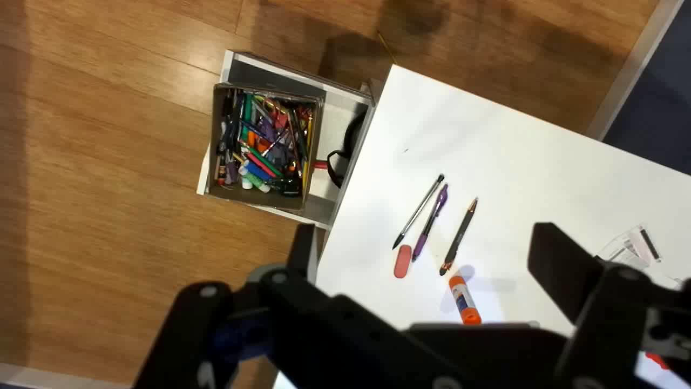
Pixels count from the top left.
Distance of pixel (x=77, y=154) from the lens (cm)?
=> About 138.4 cm
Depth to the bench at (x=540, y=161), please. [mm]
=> About 590 mm
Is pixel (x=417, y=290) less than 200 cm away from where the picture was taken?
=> Yes
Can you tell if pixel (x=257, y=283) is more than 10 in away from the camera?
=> No
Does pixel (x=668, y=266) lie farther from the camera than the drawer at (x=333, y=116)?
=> No
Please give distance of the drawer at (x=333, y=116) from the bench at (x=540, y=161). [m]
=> About 0.518 m
